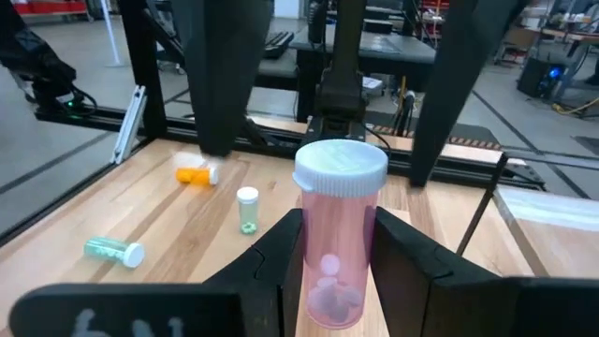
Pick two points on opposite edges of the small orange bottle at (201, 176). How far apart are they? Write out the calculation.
Actual span ≈ 6.7 cm
Opposite edges: (176, 176), (217, 176)
Span in pixels = 217 - 176 = 41 px
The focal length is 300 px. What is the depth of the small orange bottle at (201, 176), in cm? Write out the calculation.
Depth = focal length × actual span / span in pixels = 300 × 6.7 / 41 = 49.0 cm
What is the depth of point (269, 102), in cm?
323.2
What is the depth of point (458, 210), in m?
0.487
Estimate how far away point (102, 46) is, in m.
4.418
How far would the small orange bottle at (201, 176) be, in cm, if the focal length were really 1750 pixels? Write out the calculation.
Depth = focal length × actual span / span in pixels = 1750 × 6.7 / 41 = 286.0 cm
